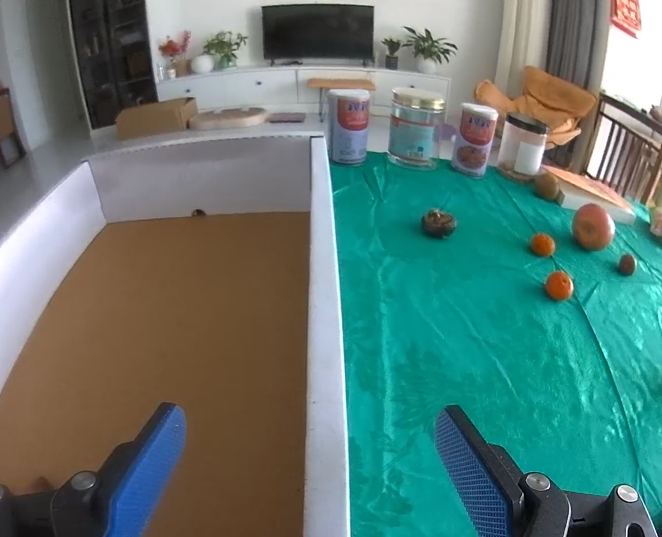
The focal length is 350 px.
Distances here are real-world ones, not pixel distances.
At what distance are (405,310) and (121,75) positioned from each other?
129.86 inches

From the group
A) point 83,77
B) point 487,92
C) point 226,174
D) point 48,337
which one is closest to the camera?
point 48,337

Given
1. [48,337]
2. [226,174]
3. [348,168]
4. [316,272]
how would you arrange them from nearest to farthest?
[316,272] < [48,337] < [226,174] < [348,168]

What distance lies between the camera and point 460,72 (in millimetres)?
2489

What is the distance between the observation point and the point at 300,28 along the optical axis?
2317 mm

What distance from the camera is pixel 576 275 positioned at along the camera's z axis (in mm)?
368

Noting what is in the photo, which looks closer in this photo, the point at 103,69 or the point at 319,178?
the point at 319,178

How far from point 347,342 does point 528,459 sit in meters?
0.17

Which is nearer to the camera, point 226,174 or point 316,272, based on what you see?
point 316,272

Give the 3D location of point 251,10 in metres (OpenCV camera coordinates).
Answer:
(-0.576, -2.094, 2.213)

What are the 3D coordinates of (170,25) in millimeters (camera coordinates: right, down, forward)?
(-1253, -2071, 2181)

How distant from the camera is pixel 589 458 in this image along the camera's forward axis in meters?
0.19

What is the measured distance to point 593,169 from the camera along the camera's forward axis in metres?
1.97

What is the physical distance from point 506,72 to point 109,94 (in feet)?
10.97

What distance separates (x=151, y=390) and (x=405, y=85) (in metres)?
2.83

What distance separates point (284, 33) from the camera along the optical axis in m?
2.34

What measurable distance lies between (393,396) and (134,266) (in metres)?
0.29

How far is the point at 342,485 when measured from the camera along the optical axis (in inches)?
4.08

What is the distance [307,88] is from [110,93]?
1775 mm

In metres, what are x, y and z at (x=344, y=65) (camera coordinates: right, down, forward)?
(0.128, -1.641, 2.497)

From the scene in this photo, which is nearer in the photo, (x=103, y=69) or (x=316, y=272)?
(x=316, y=272)

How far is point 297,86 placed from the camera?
2493 mm

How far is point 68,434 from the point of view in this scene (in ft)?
0.60
